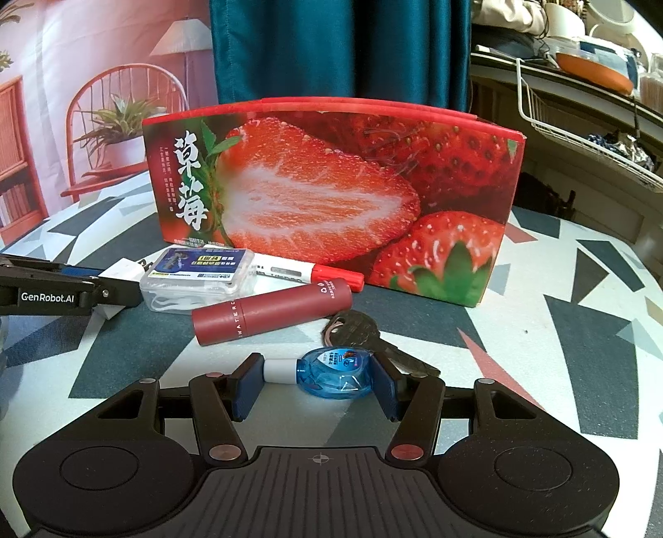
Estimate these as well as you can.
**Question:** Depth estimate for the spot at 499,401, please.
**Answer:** ~3.0 in

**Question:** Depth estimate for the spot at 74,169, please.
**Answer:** ~26.9 in

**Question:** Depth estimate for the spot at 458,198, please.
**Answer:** ~6.7 in

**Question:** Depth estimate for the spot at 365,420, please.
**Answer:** ~5.6 in

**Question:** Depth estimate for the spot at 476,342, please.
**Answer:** ~7.1 in

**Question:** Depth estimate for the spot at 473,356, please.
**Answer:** ~6.8 in

